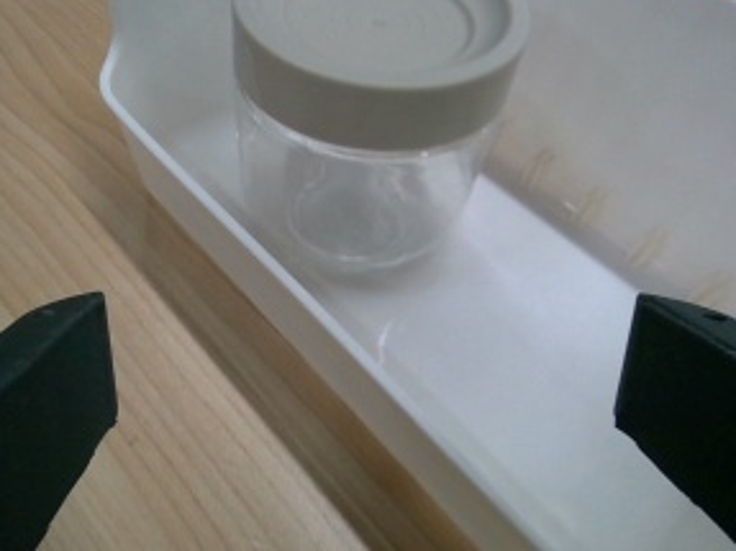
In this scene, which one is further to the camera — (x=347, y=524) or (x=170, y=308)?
(x=170, y=308)

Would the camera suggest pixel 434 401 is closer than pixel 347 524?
No

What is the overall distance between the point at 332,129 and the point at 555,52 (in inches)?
4.52

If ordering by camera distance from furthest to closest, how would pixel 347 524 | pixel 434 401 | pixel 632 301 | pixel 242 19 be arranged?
pixel 632 301 → pixel 434 401 → pixel 347 524 → pixel 242 19

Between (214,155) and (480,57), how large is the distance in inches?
5.09

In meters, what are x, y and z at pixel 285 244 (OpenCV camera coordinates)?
(-0.029, -0.011, 0.195)

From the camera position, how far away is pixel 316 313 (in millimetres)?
135

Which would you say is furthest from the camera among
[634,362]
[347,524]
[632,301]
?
[632,301]

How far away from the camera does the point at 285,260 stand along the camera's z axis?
0.20 metres

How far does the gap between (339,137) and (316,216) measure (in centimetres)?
4.0

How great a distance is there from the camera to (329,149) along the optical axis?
14.3 centimetres

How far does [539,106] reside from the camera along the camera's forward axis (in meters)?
0.22

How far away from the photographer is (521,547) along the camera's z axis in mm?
120

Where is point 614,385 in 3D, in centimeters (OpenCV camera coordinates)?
(8.1, 3.7, 19.3)

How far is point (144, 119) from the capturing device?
0.21 m

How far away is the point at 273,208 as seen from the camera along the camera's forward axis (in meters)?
0.18

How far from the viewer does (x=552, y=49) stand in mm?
210

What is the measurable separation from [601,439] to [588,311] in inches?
1.87

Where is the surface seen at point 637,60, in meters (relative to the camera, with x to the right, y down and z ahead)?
(0.088, -0.071, 0.192)

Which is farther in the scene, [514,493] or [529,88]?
[529,88]

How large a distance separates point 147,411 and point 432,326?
0.321 feet

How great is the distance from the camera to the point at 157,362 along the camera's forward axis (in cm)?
17.6

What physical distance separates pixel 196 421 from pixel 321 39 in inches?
4.56
